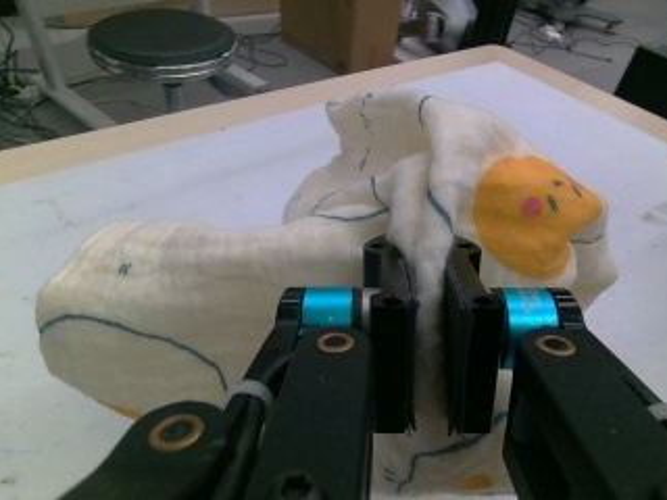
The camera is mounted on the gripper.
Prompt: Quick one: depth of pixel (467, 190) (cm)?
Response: Depth: 11.1 centimetres.

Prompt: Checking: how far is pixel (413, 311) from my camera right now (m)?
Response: 0.084 metres or so.

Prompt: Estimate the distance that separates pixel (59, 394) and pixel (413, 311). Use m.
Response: Close to 0.207 metres.

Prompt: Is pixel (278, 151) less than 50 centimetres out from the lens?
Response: Yep.

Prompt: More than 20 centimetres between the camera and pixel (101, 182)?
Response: Yep.

